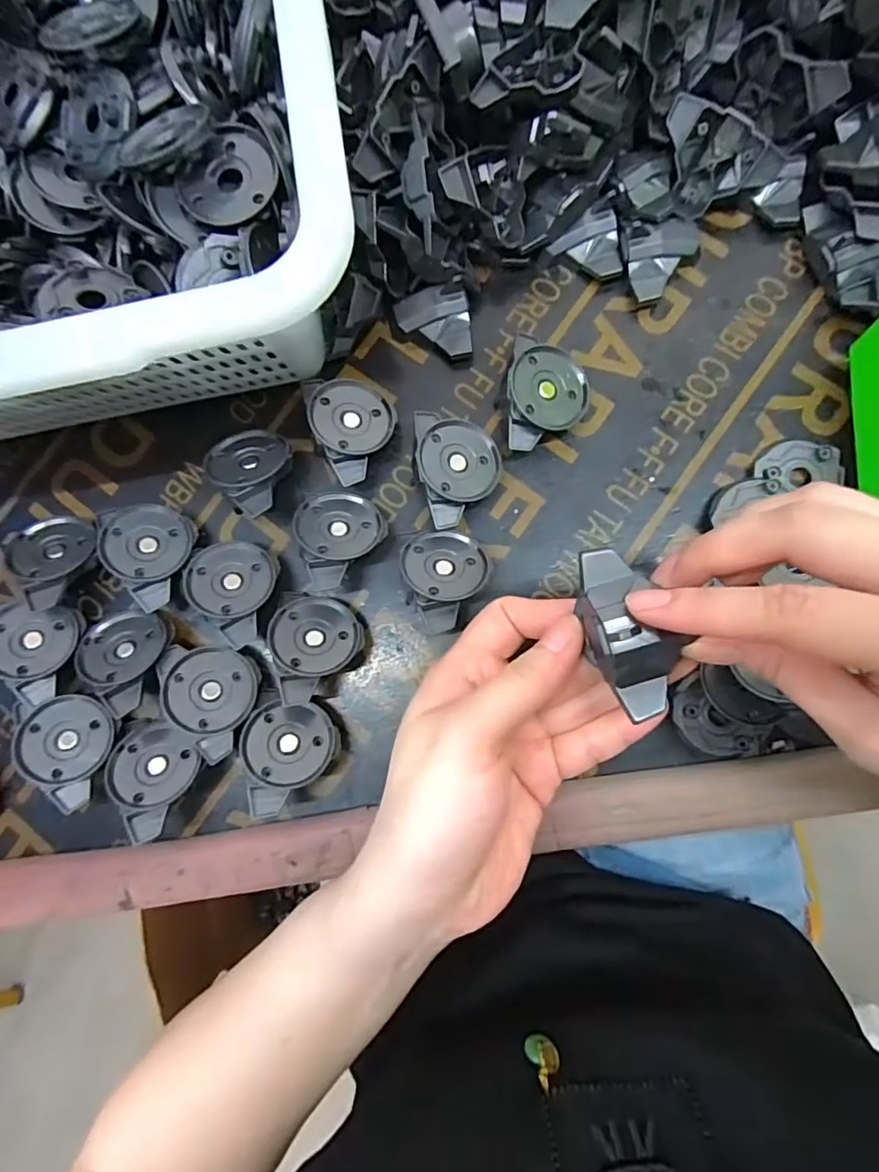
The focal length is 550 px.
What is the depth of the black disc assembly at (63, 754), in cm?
27.6
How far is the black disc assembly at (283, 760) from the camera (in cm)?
26.2
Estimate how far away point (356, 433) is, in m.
0.273
